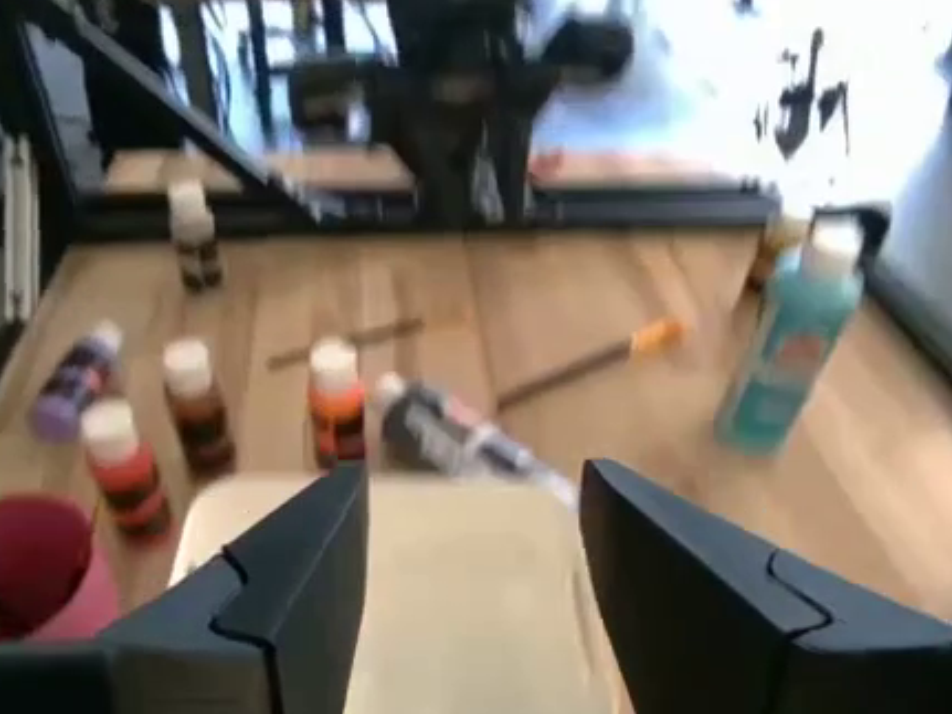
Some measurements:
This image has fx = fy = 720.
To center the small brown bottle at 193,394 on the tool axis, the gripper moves 15 cm to the left and 10 cm down.
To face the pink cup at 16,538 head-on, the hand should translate 18 cm to the left and 12 cm down.
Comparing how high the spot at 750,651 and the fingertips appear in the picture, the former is lower.
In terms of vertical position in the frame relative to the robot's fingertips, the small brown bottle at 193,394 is further up.
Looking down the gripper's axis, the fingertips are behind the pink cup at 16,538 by 16 cm.
